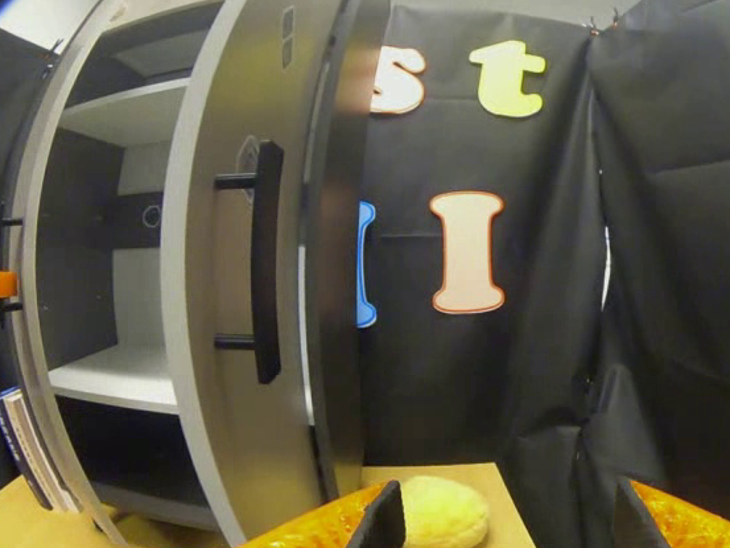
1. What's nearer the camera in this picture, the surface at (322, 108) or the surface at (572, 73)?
surface at (322, 108)
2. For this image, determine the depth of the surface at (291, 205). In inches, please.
16.3
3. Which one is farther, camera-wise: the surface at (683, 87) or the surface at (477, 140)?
surface at (477, 140)
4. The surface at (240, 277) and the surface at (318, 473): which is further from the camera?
surface at (318, 473)
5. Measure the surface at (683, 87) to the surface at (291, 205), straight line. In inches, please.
26.6
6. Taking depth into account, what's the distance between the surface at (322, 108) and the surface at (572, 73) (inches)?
34.0
